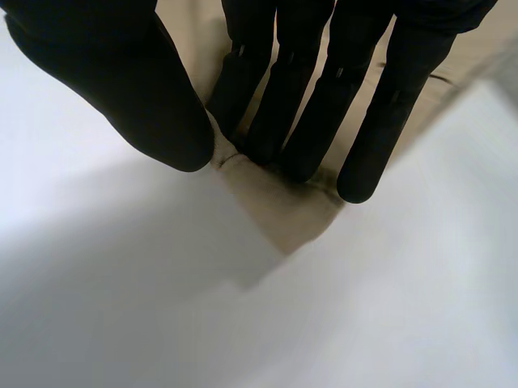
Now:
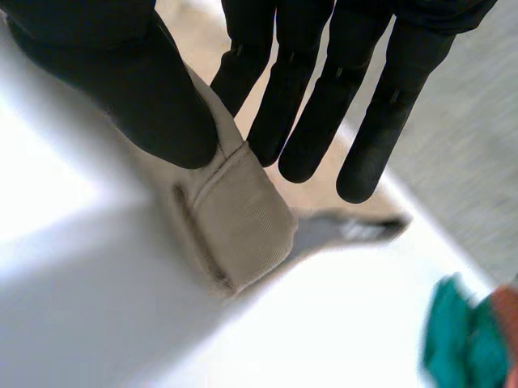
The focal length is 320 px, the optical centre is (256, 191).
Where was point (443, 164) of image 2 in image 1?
out of view
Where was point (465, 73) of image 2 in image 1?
out of view
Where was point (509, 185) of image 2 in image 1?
out of view
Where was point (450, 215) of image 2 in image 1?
out of view
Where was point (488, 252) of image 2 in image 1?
out of view
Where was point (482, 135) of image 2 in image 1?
out of view
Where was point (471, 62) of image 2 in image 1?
out of view
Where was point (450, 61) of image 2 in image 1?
out of view
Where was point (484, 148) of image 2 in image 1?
out of view
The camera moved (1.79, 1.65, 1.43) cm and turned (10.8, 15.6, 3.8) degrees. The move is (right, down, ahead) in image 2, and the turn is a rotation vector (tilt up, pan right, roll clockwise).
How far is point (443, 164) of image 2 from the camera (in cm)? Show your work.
Same point in image 1: out of view, so can't triangulate
Depth ≈ 55.2 cm
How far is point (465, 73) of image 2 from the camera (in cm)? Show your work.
Same point in image 1: out of view, so can't triangulate
Depth ≈ 51.4 cm
